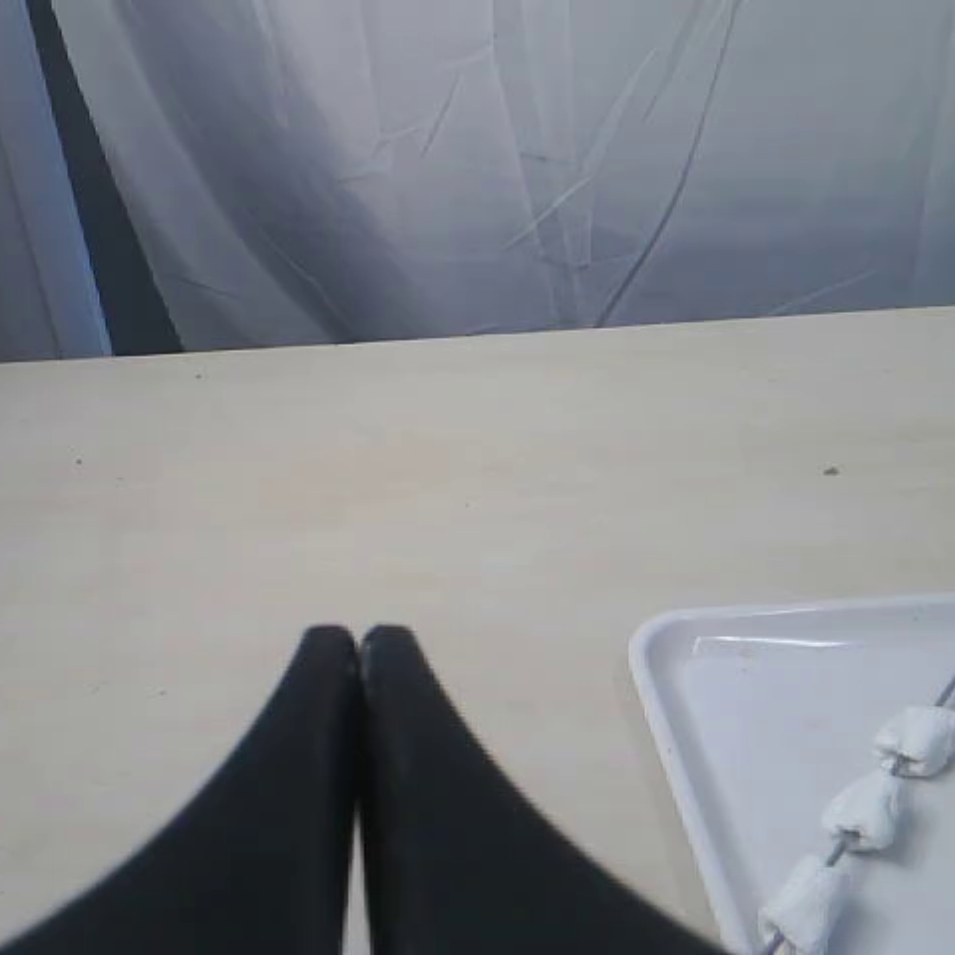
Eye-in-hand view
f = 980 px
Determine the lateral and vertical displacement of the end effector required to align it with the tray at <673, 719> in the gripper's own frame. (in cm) 11.3 right, 14.6 down
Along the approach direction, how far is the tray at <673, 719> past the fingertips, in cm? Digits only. 19.1
